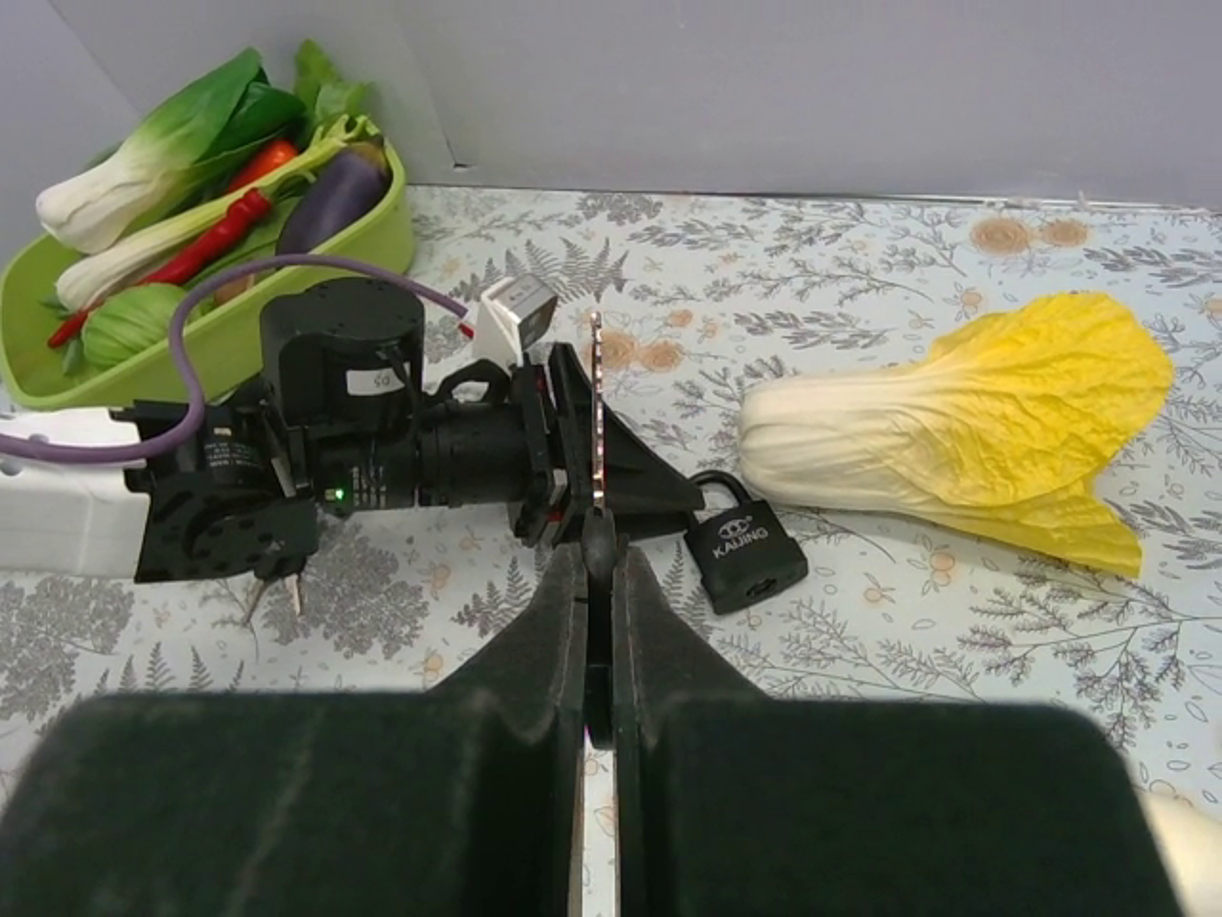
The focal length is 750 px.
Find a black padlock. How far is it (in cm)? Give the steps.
Location: (749, 558)
Edges: (694, 553), (776, 516)
Size in pixels = √((776 − 694)² + (553 − 516)²) = 90 px
Physical size ≈ 5.0 cm
Depth = focal length × physical size ÷ size in pixels = 750 × 5.0 ÷ 90 = 41.7 cm
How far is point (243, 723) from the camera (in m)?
0.034
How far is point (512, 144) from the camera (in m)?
0.700
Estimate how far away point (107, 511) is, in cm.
31.8
